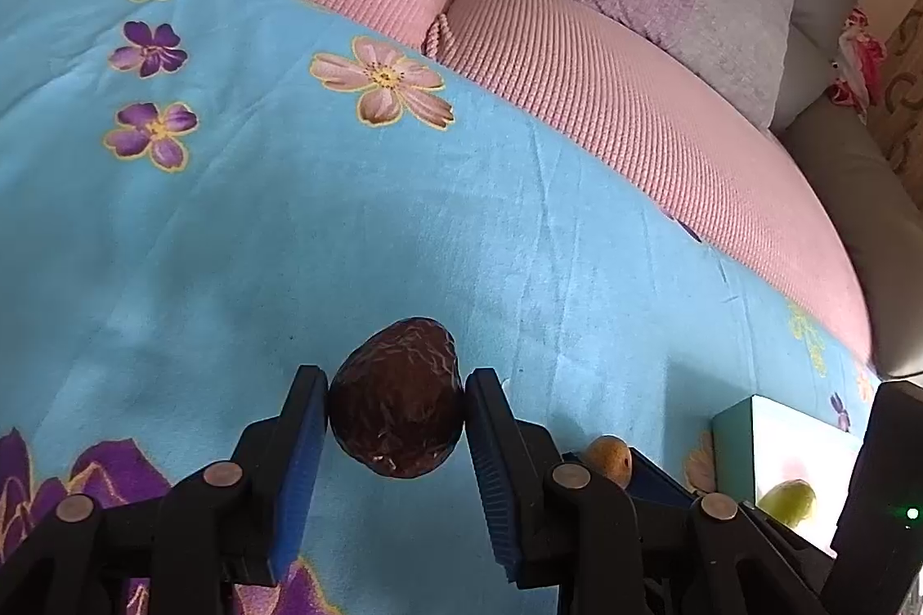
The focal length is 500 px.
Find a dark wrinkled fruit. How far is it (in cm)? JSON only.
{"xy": [397, 392], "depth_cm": 10.8}
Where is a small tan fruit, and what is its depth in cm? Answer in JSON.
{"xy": [607, 455], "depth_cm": 18.0}
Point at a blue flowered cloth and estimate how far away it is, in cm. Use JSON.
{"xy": [61, 241], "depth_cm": 15.5}
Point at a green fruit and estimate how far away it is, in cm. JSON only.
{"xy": [779, 500], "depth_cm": 18.5}
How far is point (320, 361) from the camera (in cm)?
17.5
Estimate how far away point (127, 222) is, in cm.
17.2
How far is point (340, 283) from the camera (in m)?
0.197
